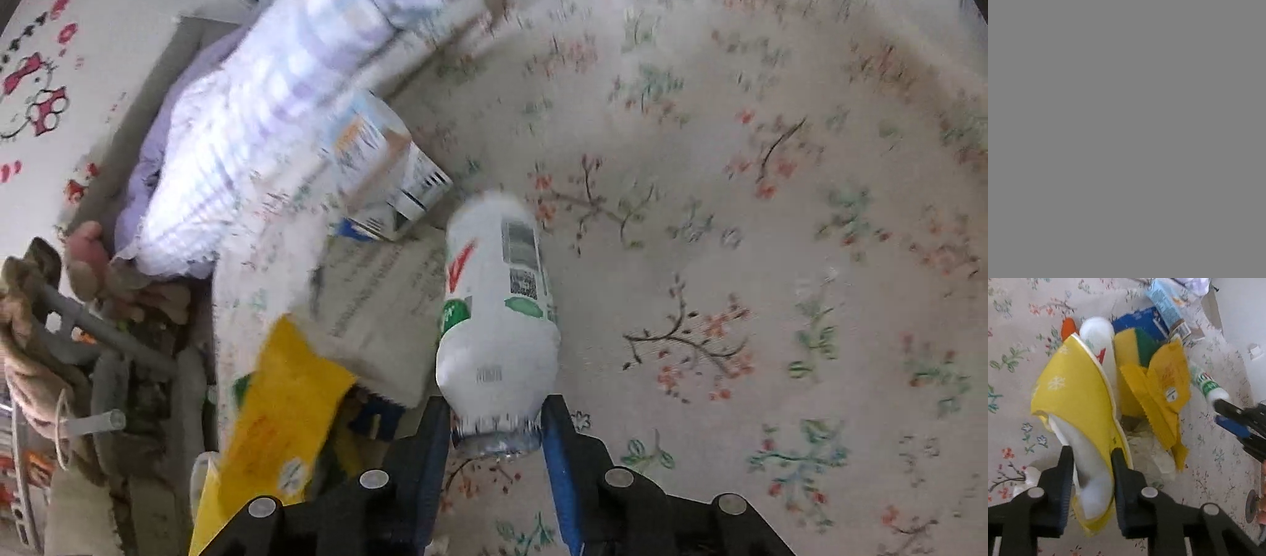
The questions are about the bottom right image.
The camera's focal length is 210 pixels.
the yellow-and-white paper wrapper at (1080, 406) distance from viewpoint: 10 centimeters
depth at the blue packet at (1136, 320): 27 centimeters
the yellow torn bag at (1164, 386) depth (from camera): 19 centimeters
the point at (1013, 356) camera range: 18 centimeters
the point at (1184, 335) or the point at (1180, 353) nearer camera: the point at (1180, 353)
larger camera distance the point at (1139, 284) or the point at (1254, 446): the point at (1139, 284)
